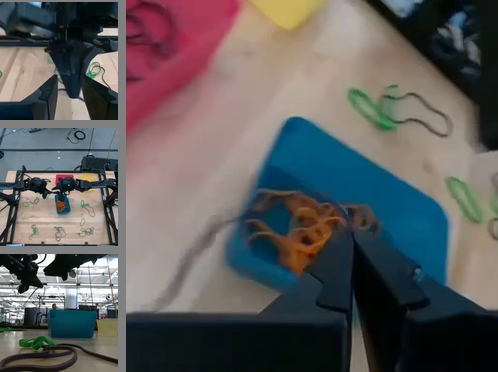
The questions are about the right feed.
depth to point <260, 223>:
0.287 m.
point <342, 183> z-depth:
0.327 m.
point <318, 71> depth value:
0.412 m.
